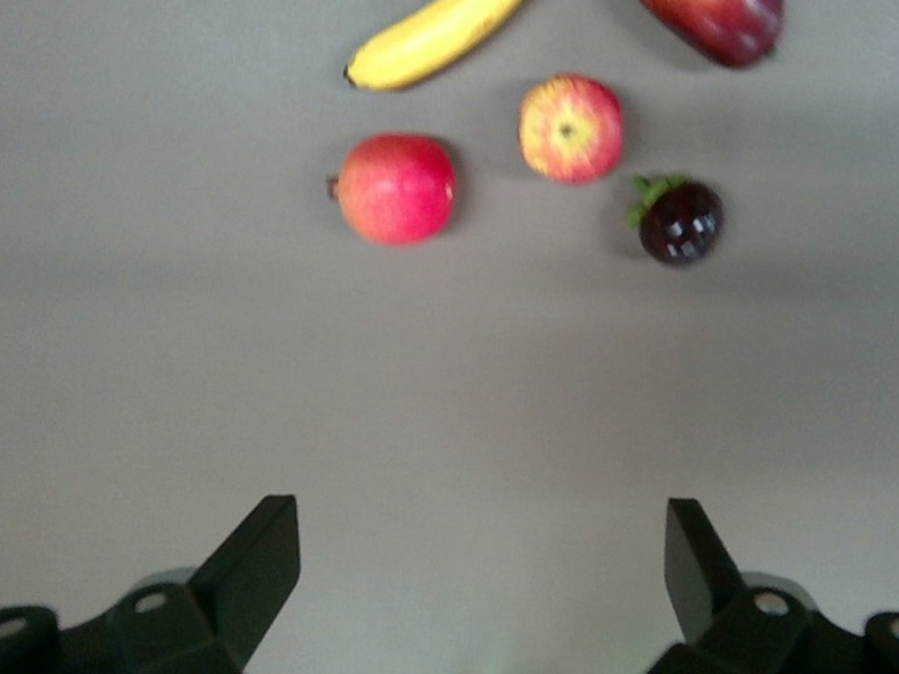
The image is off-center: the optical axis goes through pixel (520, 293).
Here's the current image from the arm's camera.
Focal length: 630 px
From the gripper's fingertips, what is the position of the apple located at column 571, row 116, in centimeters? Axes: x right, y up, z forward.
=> (4.2, 17.2, 22.2)
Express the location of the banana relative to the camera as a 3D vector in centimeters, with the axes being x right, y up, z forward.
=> (-4.1, 17.3, 39.6)
